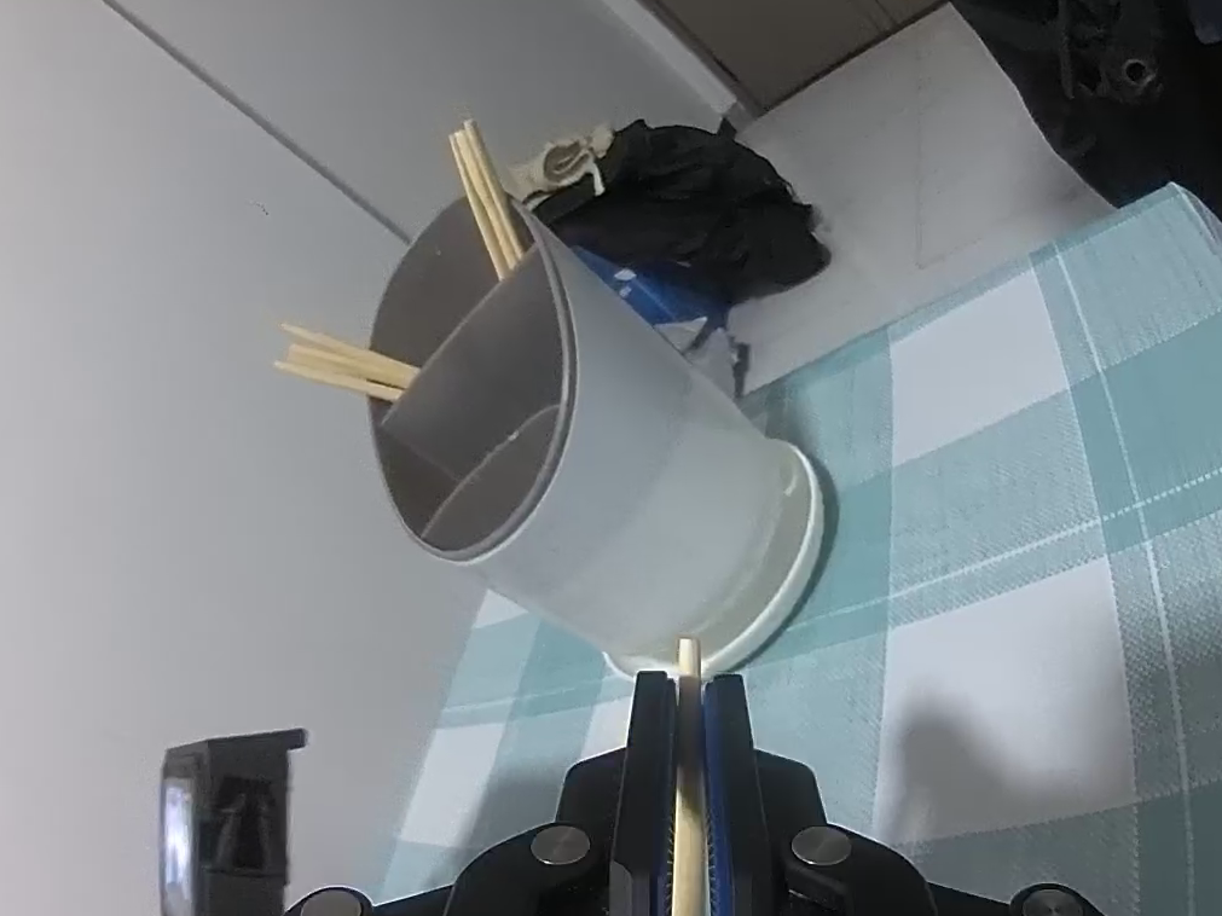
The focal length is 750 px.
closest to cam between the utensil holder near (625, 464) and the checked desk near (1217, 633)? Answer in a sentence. The checked desk is closest.
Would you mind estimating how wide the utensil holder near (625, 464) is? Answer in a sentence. I'd put it at 9.9 cm.
